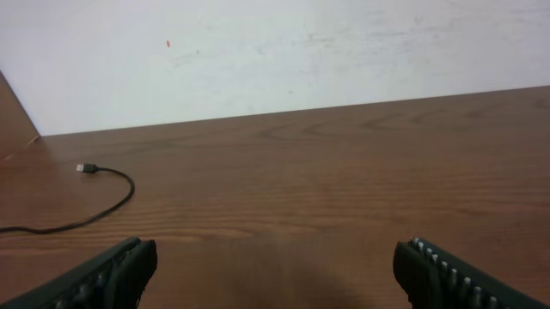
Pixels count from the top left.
camera depth of point <494, 76> (inches): 23.3
Euclidean distance point <494, 76> to point <427, 237> (inches): 19.6
which nearer point <280, 115> or point <427, 237>: point <427, 237>
point <462, 252> to point <217, 50> dist (inches): 20.0
shallower of point <438, 78> and point <462, 252>: point <462, 252>
measured depth of point <141, 19> (inches): 20.4
real distance point <280, 115> to point <141, 19> (inches): 12.7
